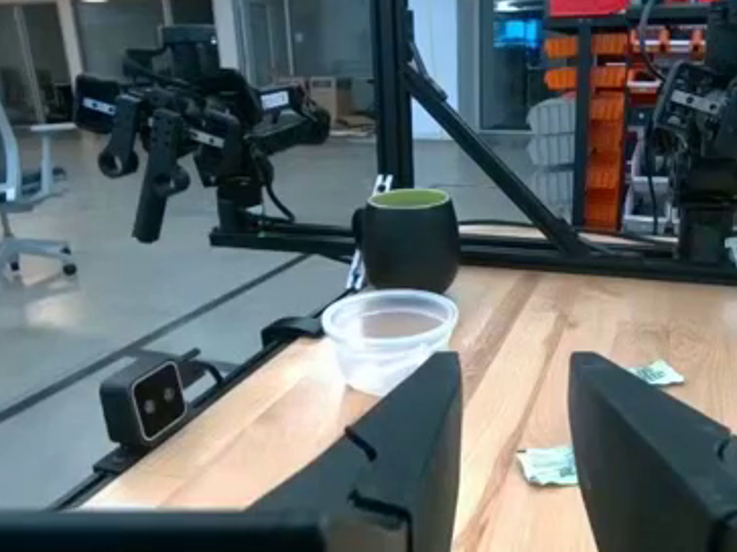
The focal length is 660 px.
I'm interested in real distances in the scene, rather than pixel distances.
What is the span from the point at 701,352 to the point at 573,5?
2120mm

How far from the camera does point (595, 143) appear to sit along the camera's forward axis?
8.349 feet

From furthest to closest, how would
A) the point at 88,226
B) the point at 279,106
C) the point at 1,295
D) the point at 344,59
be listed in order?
the point at 344,59
the point at 88,226
the point at 1,295
the point at 279,106

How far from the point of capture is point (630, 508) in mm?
76

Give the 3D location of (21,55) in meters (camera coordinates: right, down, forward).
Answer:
(-2.862, -1.840, 5.797)

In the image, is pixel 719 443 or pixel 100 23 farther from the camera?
pixel 100 23

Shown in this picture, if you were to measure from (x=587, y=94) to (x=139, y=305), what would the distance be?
2.223 m

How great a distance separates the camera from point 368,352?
486 mm

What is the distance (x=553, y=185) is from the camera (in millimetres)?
2700

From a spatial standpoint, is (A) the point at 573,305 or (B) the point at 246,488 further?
(A) the point at 573,305

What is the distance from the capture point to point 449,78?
558.4 centimetres

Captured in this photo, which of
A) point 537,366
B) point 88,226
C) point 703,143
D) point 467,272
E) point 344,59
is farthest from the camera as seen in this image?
point 344,59

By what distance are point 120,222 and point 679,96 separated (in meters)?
4.714

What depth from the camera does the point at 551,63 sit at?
8.493 ft

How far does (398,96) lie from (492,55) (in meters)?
5.027

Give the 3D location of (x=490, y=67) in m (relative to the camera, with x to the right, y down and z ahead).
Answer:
(1.037, -1.756, 5.431)

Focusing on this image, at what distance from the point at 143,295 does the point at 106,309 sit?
201 millimetres

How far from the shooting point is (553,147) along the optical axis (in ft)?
8.723

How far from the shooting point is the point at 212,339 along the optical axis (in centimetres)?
274.6

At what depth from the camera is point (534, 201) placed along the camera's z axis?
73.3 centimetres

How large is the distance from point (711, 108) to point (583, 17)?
6.557ft

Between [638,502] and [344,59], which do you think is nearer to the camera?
[638,502]

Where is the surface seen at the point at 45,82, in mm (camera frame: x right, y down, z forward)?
(-2673, -1628, 5808)
